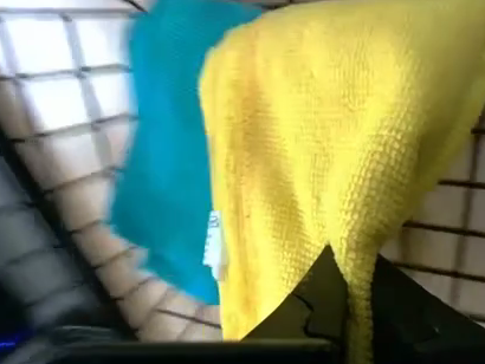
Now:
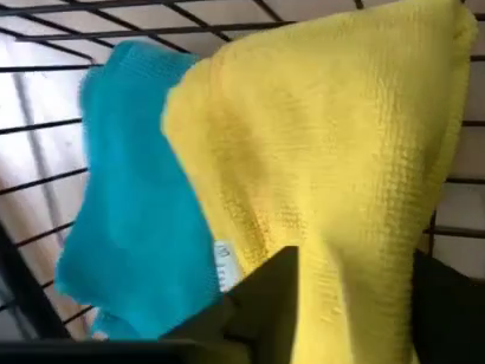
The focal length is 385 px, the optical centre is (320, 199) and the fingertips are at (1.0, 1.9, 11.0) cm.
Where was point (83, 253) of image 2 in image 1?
[130, 195]
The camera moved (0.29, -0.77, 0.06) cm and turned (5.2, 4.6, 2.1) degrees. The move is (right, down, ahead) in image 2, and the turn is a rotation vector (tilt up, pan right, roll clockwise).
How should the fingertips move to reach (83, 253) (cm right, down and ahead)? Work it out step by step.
Match in image 1: (130, 195)
Lens distortion: small, but the point shifts too little to triangulate reliably
Depth ≈ 19.6 cm
Right of the camera ≈ -12.3 cm
Down from the camera ≈ 2.8 cm
Offset = (right, down, depth) − fingertips = (-12.3, 2.8, 19.6) − (1.0, 1.9, 11.0) = (-13.3, 0.9, 8.6) cm
Between the fingers? no
